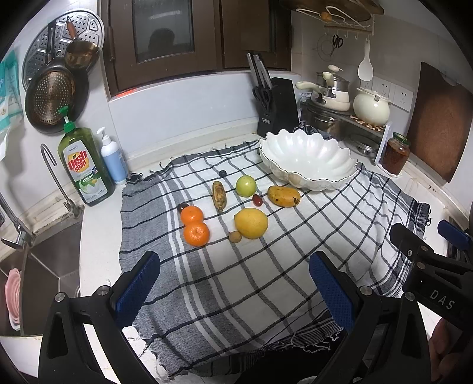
**Question:** Where is the red grape located with respect to the camera? Answer as x, y, z in cm, with axes x right, y down, z forward.
**Answer:** (5.1, 0.0, 39.7)

**Question:** Tell me the x, y and z of the mango as seen from the camera, in cm, with x right, y down, z forward.
**Answer:** (10.6, -1.0, 37.6)

**Question:** Determine the vector, in cm, from the camera's origin to the dark berry, with components along x right, y down, z forward.
**Answer:** (-3.1, -7.1, 48.1)

**Question:** Relative to the camera, where is the lemon? Axes are x right, y down, z forward; units are cm.
**Answer:** (3.0, 3.9, 31.2)

**Question:** x, y, z in cm of the green apple relative to the camera (x right, y down, z forward)?
**Answer:** (2.5, -3.3, 40.3)

